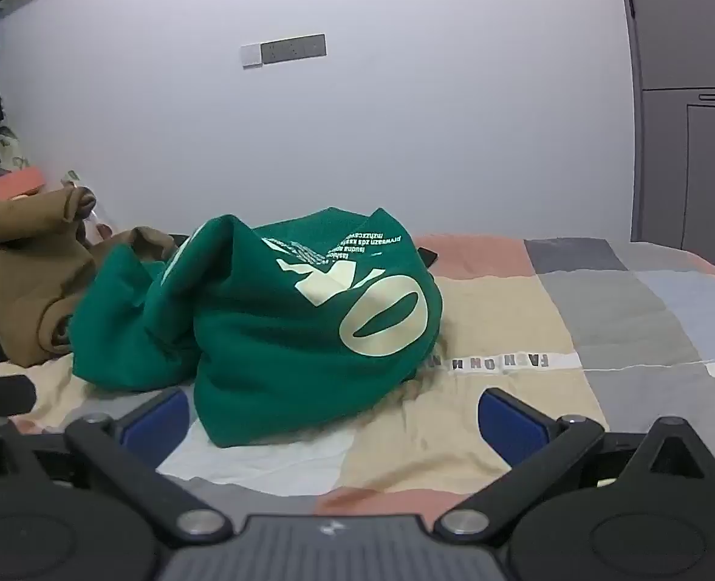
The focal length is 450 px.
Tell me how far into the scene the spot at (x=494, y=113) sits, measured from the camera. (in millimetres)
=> Looks like 1617 millimetres.
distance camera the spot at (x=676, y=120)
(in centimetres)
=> Around 129.4 centimetres.
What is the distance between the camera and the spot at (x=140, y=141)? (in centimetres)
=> Somewhere near 175.3 centimetres.
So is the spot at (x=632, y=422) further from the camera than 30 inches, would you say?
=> no
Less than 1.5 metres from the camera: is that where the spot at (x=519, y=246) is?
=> yes
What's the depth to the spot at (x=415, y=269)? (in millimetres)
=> Estimated at 425 millimetres.
